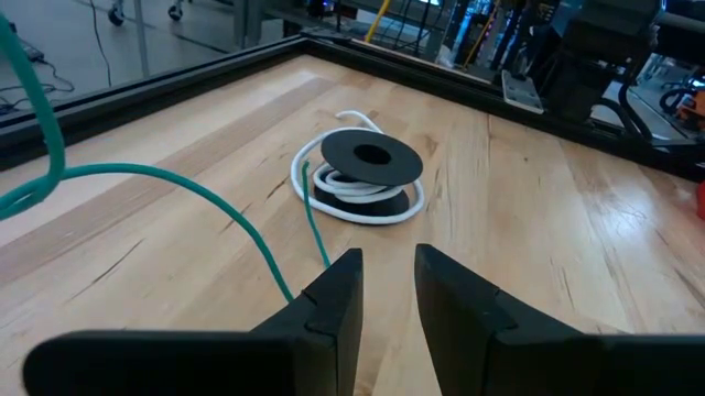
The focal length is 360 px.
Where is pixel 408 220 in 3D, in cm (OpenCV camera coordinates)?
(3.5, 1.3, 23.9)

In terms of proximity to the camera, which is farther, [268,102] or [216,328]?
[268,102]

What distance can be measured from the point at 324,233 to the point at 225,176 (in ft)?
0.26

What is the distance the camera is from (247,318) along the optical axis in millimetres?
156

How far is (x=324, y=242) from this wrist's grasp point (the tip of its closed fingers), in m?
0.10

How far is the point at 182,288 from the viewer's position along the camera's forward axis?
0.16 metres

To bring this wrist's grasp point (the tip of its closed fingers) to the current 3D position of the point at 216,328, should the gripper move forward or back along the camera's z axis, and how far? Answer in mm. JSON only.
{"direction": "forward", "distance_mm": 40}

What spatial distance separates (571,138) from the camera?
1.459 ft

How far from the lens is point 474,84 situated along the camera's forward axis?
0.49m

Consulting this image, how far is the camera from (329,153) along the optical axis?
22.2 centimetres

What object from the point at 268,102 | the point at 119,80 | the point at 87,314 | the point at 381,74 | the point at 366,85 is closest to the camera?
the point at 87,314

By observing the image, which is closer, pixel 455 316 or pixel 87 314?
pixel 455 316

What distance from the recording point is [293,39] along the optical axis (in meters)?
0.48

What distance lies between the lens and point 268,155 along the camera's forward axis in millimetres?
266

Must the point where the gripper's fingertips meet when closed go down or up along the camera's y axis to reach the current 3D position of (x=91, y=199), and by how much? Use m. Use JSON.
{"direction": "up", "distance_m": 0.020}

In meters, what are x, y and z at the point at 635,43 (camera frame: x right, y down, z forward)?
(0.304, -0.172, 0.383)

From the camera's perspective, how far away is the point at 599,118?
0.47 meters

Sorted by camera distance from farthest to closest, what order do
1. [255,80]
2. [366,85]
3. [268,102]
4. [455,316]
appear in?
[366,85] → [255,80] → [268,102] → [455,316]

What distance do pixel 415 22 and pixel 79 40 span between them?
2.08 meters

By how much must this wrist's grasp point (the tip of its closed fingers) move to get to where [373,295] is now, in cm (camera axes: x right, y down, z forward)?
(-0.1, 2.9, 7.2)

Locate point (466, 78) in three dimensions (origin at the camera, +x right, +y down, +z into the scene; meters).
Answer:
(0.158, -0.174, 0.505)

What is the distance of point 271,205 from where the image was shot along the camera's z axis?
22.1 centimetres

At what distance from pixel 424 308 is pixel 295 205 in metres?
0.15

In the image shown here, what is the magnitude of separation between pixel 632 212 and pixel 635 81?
0.19 metres

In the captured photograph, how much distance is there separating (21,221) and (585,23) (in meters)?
0.52

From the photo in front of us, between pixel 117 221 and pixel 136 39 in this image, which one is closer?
pixel 117 221

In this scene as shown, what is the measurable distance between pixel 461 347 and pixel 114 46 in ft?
9.45
